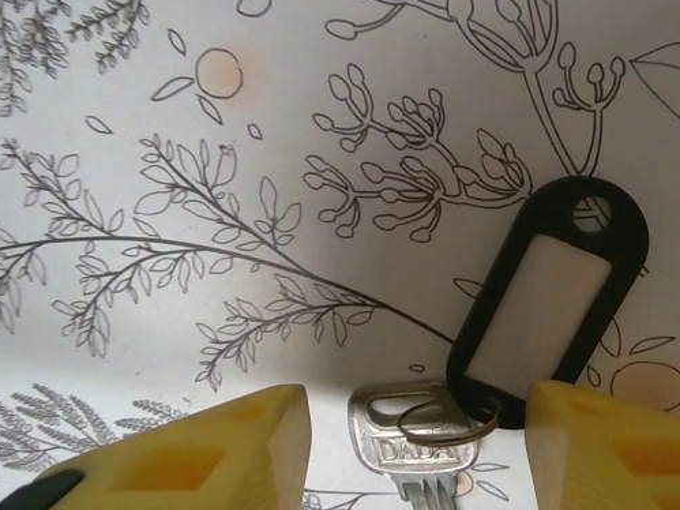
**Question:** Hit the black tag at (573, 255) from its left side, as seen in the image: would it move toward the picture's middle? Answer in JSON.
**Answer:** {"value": "no"}

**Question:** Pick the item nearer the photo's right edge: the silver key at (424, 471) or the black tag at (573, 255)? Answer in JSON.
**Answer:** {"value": "the black tag"}

